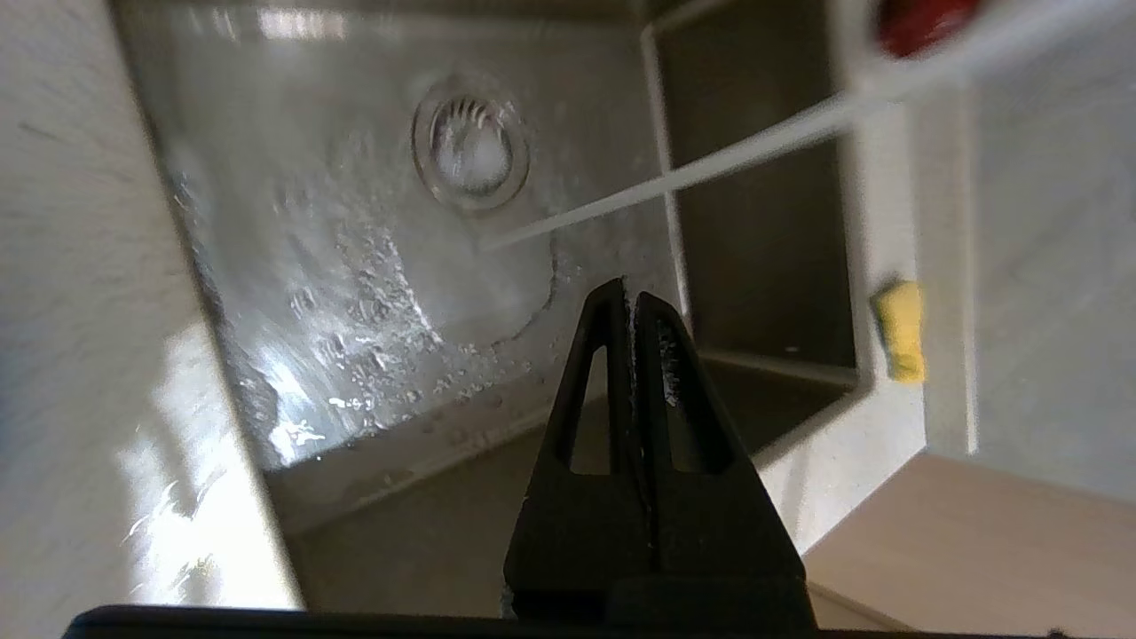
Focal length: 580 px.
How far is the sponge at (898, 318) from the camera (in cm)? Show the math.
True size ≈ 9.7 cm
Edge pixels: (896, 283), (902, 382)
Size in pixels = √((902 − 896)² + (382 − 283)²) = 99 px
Depth = focal length × true size / size in pixels = 580 × 9.7 / 99 = 56.8 cm
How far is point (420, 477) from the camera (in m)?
0.522
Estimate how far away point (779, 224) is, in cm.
59.2
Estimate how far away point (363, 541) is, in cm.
43.8
